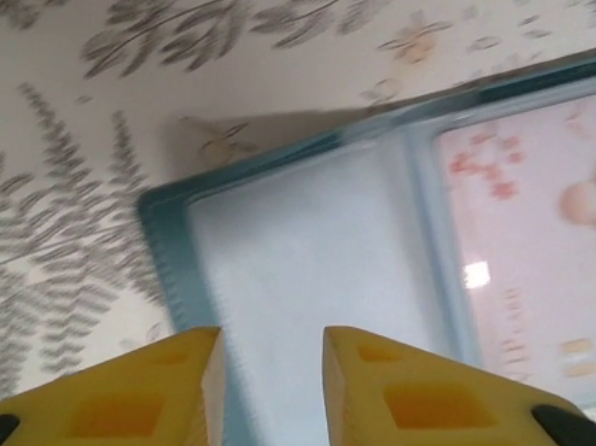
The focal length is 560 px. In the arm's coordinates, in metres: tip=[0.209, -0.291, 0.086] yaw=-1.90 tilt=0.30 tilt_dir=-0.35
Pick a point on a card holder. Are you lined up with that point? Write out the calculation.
Card holder: pixel (342, 226)
Going straight down, the gripper lands at: (270, 226)
Error right in the image ≈ 0.022 m
Error up in the image ≈ -0.001 m
Image right, in the arm's axes = (cos(yaw), sin(yaw)) = (cos(-1.90), sin(-1.90)) = (-0.323, -0.946)
Image up, in the arm's axes = (-sin(yaw), cos(yaw)) = (0.946, -0.323)
Move = error right × image right + error up × image up = 0.022 × (-0.323, -0.946) + (-0.001) × (0.946, -0.323) = (-0.008, -0.020) m
Goal = tip + move = (0.209, -0.291) + (-0.008, -0.020) = (0.201, -0.311) m
Distance to move = √((-0.008)² + (-0.020)²) = 0.022 m
Lined up (within 0.02 m)? 0.022 ≥ 0.02, so no
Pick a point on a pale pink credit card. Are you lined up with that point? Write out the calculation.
Pale pink credit card: pixel (554, 200)
Going straight down, the gripper lands at: (270, 226)
Error right in the image ≈ 0.078 m
Error up in the image ≈ 0.009 m
Image right, in the arm's axes = (cos(yaw), sin(yaw)) = (cos(-1.90), sin(-1.90)) = (-0.323, -0.946)
Image up, in the arm's axes = (-sin(yaw), cos(yaw)) = (0.946, -0.323)
Move = error right × image right + error up × image up = 0.078 × (-0.323, -0.946) + 0.009 × (0.946, -0.323) = (-0.017, -0.077) m
Goal = tip + move = (0.209, -0.291) + (-0.017, -0.077) = (0.192, -0.368) m
Distance to move = √((-0.017)² + (-0.077)²) = 0.079 m
Lined up (within 0.02 m)? 0.079 ≥ 0.02, so no
